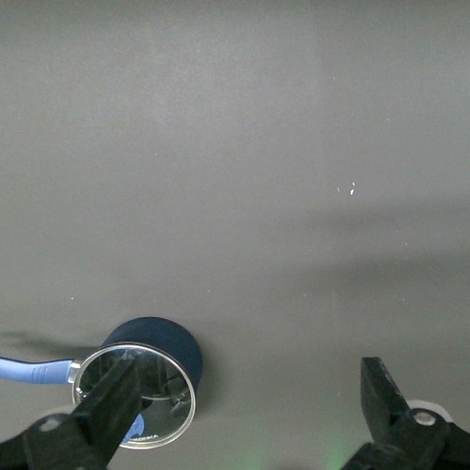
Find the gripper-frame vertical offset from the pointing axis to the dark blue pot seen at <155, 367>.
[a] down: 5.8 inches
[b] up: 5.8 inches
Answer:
a
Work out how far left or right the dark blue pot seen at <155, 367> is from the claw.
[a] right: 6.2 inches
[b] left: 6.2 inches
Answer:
b
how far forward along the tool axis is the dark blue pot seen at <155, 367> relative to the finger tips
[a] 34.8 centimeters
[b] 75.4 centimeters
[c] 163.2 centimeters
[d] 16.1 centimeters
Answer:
a
